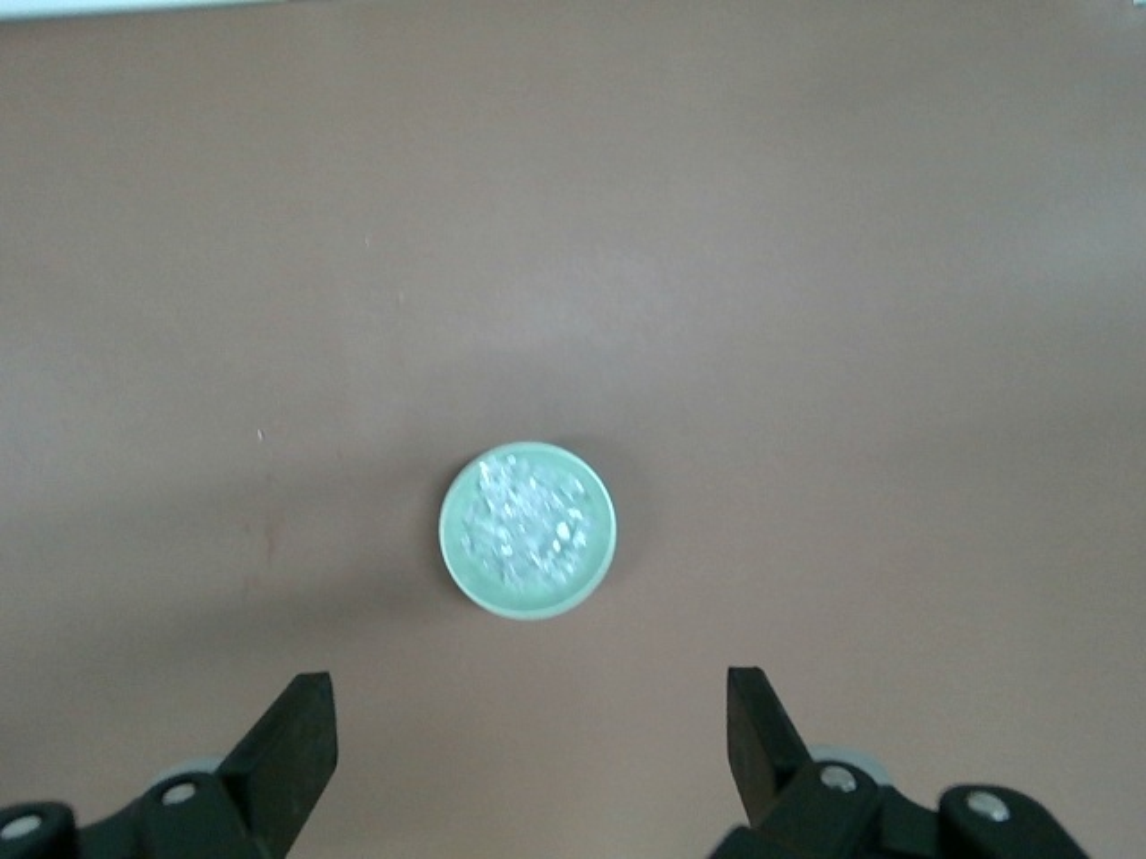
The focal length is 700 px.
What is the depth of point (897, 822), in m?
0.101
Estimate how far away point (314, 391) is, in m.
0.556
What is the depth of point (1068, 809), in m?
0.677
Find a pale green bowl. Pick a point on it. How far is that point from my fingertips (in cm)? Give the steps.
Where the fingertips would meet: at (531, 684), depth: about 16.4 cm
Pale green bowl: at (478, 586), depth: about 55.0 cm
Forward = object depth - fingertip depth = 55.0 - 16.4 = 38.6 cm
Right of the fingertips: about -6.7 cm
Down from the fingertips: about 6.2 cm
Total distance = sqrt(forward^2 + right^2 + down^2) = sqrt(38.6^2 + (-6.7)^2 + 6.2^2) = 39.7 cm
